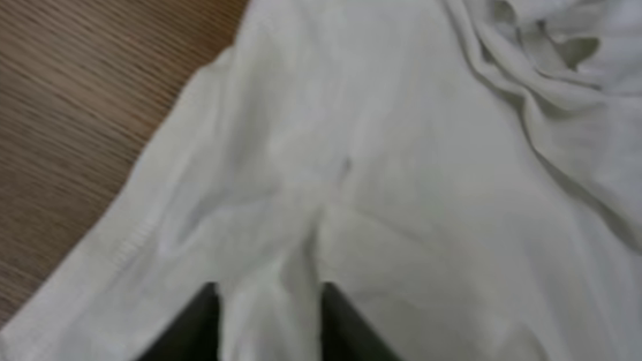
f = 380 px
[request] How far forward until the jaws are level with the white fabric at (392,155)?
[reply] 7.5 centimetres forward.
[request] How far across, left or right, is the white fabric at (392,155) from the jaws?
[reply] I'd say 5.1 centimetres right.
